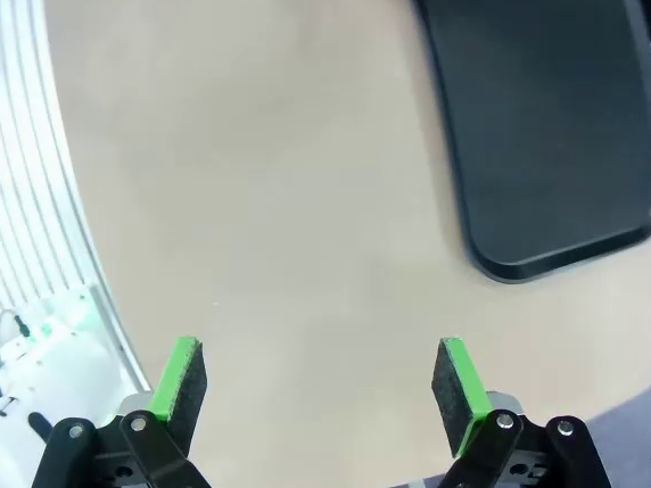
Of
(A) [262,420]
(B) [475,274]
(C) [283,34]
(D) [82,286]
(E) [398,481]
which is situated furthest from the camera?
(D) [82,286]

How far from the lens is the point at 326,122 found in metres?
0.316

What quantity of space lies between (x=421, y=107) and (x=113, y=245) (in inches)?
11.35

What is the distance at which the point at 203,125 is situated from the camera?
1.022ft

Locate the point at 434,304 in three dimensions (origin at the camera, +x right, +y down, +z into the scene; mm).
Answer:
(98, 54, 361)

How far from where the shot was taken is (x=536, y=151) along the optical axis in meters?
0.326

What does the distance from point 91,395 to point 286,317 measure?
304 millimetres

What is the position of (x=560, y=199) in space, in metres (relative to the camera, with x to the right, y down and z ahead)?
(0.217, -0.042, 0.338)

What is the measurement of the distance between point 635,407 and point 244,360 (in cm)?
207.9

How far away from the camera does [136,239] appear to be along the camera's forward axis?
33.2 centimetres

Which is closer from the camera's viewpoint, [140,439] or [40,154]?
[140,439]

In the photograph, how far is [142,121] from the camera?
0.307 meters

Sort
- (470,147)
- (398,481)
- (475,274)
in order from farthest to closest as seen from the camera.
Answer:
(398,481) > (475,274) > (470,147)

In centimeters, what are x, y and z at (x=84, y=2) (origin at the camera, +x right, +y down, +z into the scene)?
(-21.1, -21.3, 27.4)

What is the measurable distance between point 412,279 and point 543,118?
0.613ft

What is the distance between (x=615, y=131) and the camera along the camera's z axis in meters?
0.323

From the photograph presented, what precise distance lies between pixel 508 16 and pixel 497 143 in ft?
0.381

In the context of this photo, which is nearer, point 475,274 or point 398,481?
point 475,274

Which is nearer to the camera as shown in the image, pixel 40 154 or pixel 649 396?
pixel 40 154

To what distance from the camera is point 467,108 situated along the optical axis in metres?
0.314

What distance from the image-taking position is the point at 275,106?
0.311 metres

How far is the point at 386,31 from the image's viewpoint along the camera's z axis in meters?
0.299

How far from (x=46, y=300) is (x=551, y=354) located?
0.641 meters
